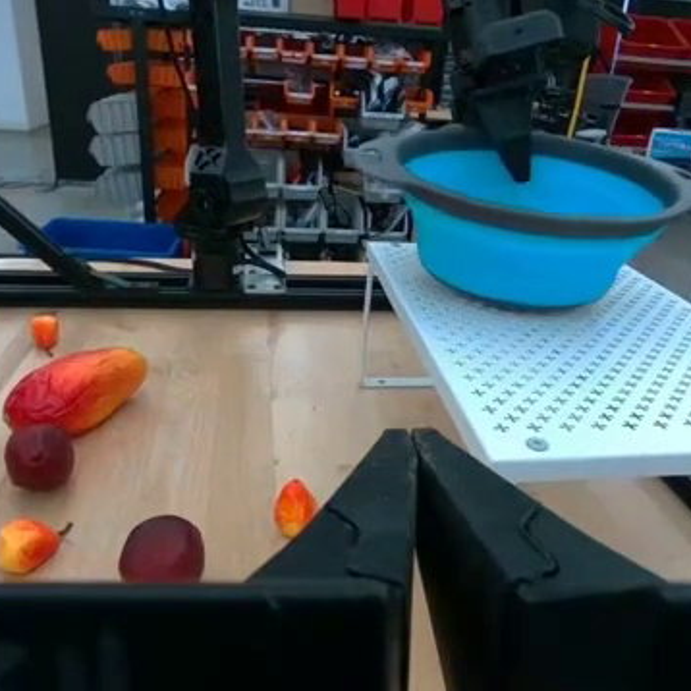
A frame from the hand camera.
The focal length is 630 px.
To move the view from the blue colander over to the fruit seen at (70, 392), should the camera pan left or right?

left

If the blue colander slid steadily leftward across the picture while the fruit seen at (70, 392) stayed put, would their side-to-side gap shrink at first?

yes

